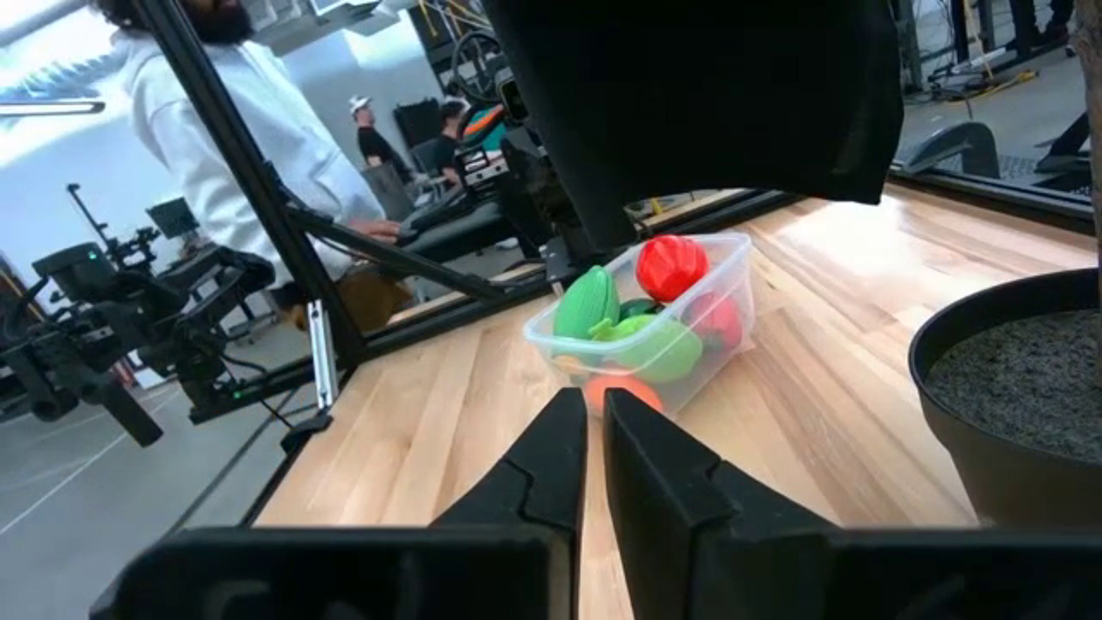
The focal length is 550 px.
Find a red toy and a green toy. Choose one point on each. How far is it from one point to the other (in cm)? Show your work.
Red toy: at (672, 267), depth ~ 44.2 cm
Green toy: at (588, 307), depth ~ 42.6 cm
Offset in the image plane ~ 7.6 cm
Depth offset = 44.2 - 42.6 = 1.6 cm
Straight-line distance = sqrt(offset in the image plane**2 + depth offset**2) = sqrt(7.6**2 + 1.6**2) = 7.8 cm
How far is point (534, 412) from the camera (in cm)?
48.9
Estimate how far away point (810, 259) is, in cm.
56.0
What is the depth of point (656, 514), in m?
0.07
